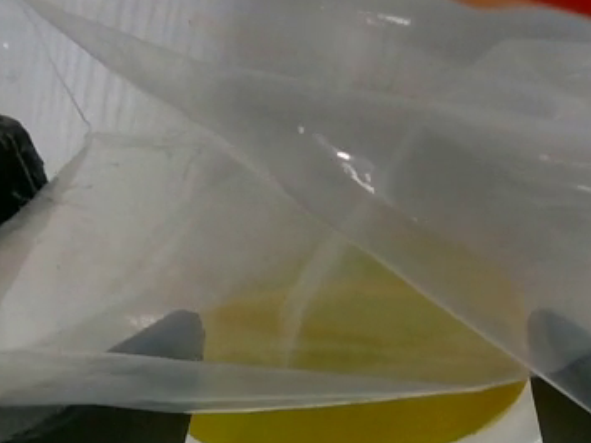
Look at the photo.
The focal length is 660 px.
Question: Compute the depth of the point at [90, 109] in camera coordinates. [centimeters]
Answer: ~19.5 cm

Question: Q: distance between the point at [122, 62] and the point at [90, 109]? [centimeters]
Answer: ~1.7 cm

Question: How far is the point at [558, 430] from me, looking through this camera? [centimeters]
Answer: ~11.8 cm

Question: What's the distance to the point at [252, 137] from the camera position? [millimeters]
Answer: ~187 mm

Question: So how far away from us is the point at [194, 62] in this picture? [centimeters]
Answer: ~18.6 cm

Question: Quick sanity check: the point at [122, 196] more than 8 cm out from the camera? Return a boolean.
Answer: true

